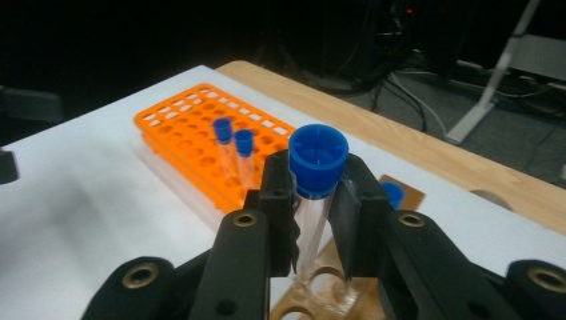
Q1. How far are the surface at [547, 123] and the surface at [228, 91] from each other, in inches? Number only.
A1. 65.1

Q2. Where in the image can you see a blue-capped tube?
A2. [314, 200]

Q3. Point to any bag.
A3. No bag visible.

Q4. Guess how far the surface at [158, 23] is from the lens. Give it in inches. Number only.
A4. 42.4

